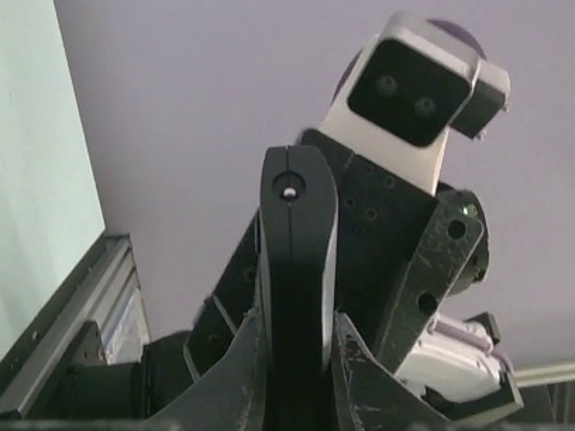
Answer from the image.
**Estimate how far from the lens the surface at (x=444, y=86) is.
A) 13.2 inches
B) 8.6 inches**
B

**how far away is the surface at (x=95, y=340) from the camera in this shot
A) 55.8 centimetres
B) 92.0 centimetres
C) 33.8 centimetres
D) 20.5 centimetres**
A

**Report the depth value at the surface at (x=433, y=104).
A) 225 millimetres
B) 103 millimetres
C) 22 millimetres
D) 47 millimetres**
A

